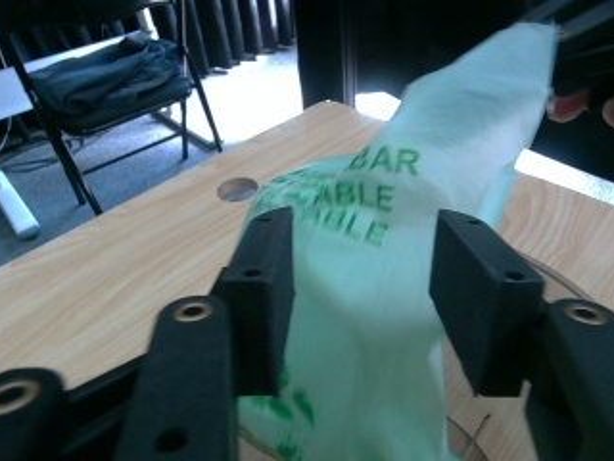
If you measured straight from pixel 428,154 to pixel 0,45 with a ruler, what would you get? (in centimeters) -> I get 123.4 cm.
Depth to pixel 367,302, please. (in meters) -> Somewhere near 0.132 m.
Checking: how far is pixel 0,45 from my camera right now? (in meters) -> Pixel 0,45 sits about 1.015 m away.
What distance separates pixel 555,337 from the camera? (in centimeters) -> Somewhere near 6.3 cm.
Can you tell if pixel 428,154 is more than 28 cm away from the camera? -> No
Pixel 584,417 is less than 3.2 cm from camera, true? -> No
